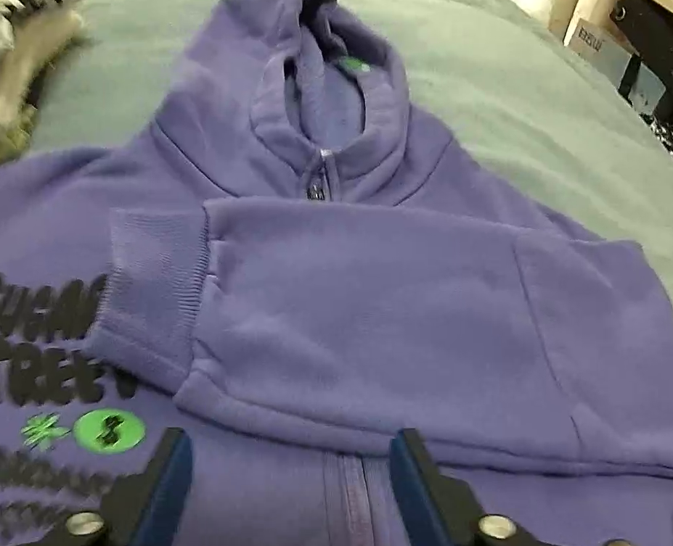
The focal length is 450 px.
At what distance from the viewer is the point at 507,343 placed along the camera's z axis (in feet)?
0.716

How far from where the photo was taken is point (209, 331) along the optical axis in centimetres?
18.0

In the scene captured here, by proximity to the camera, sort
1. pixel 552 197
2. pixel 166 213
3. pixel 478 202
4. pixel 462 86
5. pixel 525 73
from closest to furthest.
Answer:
1. pixel 166 213
2. pixel 478 202
3. pixel 552 197
4. pixel 462 86
5. pixel 525 73

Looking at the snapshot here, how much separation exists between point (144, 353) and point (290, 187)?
0.142 metres

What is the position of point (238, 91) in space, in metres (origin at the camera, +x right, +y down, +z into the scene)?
(-0.067, -0.133, 0.298)

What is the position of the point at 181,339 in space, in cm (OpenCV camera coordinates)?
(-6.3, 2.7, 17.5)

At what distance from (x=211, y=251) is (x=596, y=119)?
0.573 meters

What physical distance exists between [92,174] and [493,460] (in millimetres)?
273

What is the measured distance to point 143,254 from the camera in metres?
0.196

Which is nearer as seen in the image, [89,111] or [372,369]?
[372,369]

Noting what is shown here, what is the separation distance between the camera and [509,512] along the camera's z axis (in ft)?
0.557

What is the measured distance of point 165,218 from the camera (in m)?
0.212

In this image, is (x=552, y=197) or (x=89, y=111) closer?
(x=89, y=111)

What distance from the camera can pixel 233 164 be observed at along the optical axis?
26.5 centimetres

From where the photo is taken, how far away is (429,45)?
0.507 meters

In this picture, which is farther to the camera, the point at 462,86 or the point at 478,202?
the point at 462,86

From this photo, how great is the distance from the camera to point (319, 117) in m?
0.316

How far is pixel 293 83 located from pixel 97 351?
0.820 ft

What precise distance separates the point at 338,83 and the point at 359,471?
0.311 m

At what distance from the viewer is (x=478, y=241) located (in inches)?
10.01

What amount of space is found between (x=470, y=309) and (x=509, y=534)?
161mm

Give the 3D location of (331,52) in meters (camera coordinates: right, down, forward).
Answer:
(0.000, -0.213, 0.393)

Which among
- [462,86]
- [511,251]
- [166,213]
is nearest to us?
[166,213]
